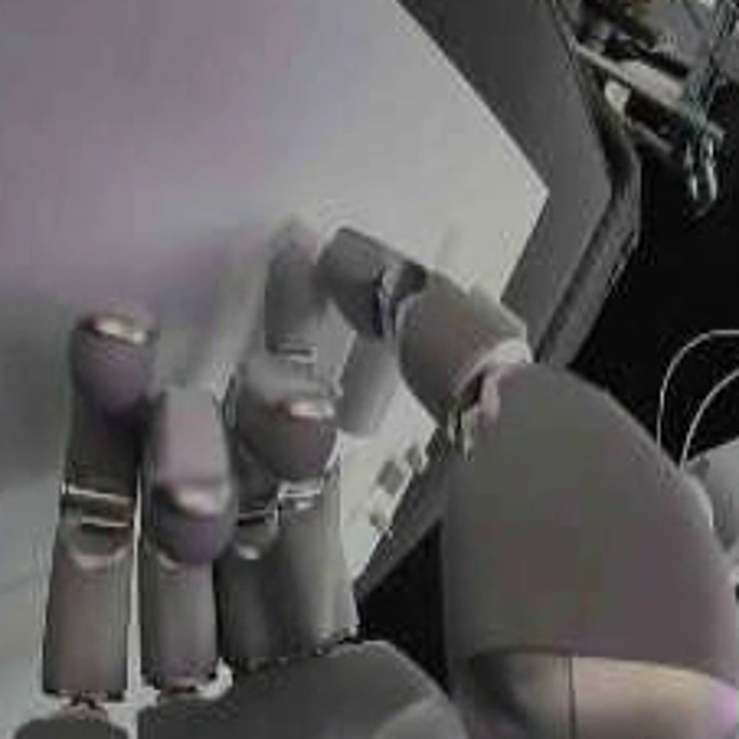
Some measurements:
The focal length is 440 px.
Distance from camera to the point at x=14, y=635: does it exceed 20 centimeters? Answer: No.
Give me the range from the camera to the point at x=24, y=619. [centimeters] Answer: Around 11.3 centimeters.
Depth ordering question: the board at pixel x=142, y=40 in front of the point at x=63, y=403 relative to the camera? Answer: Yes.
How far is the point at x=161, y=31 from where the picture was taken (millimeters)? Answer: Around 76 millimeters.
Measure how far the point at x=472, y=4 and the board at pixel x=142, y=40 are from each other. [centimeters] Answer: Around 13.3 centimeters.
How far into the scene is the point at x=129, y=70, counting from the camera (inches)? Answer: Around 3.0 inches.
